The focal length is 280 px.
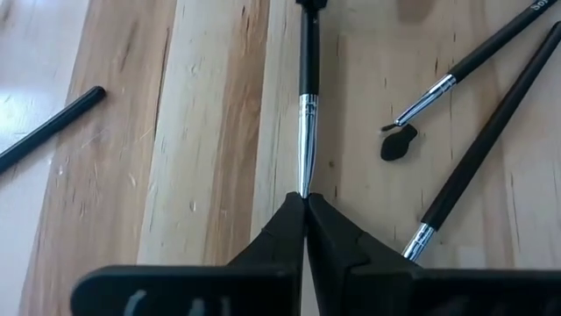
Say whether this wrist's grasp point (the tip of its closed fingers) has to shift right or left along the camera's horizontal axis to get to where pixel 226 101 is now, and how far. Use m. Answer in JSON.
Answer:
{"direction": "left", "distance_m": 0.030}

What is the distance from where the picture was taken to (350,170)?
9.5cm

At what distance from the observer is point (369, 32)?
0.331 ft

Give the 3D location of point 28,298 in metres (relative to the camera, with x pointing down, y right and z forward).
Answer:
(0.046, -0.085, 0.095)

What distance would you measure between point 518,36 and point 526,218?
6.2 centimetres

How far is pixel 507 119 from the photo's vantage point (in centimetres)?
9.2

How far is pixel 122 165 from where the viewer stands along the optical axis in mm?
99

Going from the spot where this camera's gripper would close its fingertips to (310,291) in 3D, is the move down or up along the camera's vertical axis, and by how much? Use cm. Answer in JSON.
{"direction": "down", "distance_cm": 2.3}

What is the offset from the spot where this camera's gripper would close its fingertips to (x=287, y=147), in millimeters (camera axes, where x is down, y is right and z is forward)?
(-23, -8, -13)

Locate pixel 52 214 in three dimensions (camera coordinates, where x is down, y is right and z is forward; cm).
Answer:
(1.9, -8.0, 9.8)

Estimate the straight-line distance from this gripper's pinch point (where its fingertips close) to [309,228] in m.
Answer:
0.021

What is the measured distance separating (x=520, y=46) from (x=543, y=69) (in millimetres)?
11

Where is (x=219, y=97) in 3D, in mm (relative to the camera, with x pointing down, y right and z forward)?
(-22, -22, 100)

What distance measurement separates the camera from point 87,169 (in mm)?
99

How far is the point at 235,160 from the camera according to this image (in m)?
0.097

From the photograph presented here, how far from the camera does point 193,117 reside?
9.9cm

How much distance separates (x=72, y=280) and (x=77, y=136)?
0.050m

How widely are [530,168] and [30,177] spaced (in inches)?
6.72

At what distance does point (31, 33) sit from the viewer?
0.352 ft

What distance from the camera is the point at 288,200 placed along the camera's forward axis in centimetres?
9.5

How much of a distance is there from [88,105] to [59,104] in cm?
1.2
